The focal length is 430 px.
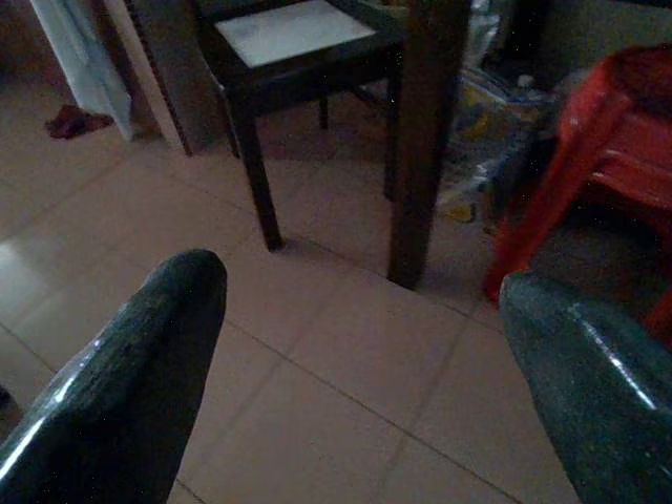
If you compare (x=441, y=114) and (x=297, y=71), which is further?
(x=297, y=71)

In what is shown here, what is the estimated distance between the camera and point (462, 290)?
0.921 meters

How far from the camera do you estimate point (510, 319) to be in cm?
9.6

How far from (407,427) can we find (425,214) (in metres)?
0.380

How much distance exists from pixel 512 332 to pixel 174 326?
0.071 metres

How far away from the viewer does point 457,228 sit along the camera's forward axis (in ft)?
3.368

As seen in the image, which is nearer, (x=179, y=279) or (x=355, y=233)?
(x=179, y=279)

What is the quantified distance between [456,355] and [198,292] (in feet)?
2.679

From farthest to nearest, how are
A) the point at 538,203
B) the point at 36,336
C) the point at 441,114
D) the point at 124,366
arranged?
1. the point at 36,336
2. the point at 538,203
3. the point at 441,114
4. the point at 124,366

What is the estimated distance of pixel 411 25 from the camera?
1.718 feet

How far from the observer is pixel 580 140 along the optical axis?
61.3cm

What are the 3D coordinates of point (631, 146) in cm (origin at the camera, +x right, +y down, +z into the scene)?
(38.1, -13.6, 54.9)

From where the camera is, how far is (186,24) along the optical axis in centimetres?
104.4

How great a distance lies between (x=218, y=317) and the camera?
3.85 inches

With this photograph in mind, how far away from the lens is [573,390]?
0.238 feet

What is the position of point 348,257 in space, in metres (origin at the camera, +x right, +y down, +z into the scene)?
(0.022, 0.016, 0.987)

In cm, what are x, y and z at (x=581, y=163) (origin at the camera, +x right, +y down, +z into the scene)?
(35.3, -12.8, 61.6)

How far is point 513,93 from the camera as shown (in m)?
0.823

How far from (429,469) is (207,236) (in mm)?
700

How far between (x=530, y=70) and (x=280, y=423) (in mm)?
964

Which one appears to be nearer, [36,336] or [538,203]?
[538,203]

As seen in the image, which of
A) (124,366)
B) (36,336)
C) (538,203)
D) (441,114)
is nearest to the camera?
(124,366)

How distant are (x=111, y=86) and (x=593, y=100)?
3.769ft
